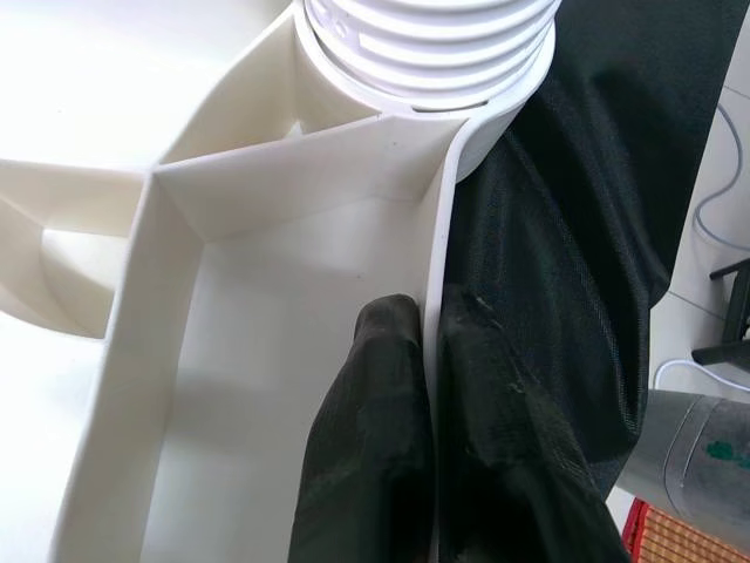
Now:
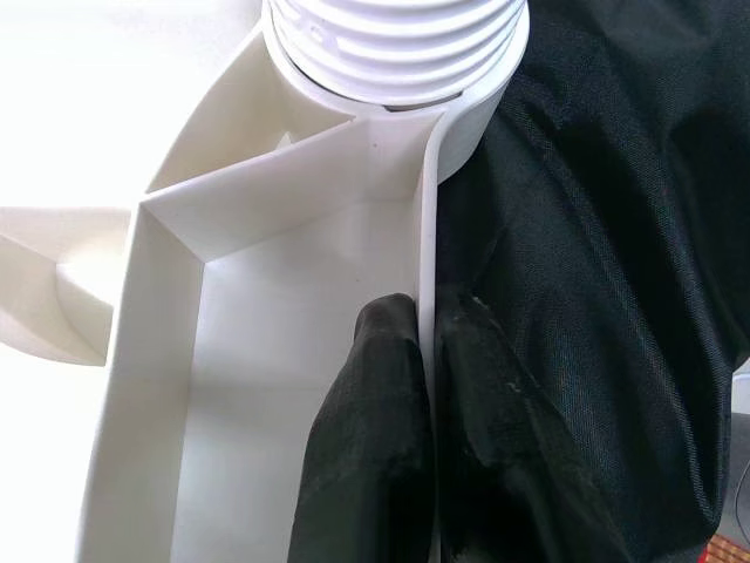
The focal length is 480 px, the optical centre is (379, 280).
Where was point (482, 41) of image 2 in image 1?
moved
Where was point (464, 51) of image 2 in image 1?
moved
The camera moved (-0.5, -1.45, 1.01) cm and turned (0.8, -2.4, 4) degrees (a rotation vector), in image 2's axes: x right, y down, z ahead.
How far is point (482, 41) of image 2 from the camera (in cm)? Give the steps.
In image 1: it moved, so can't triangulate
Depth ≈ 8.1 cm
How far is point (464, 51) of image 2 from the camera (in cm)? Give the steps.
In image 1: it moved, so can't triangulate
Depth ≈ 8.3 cm
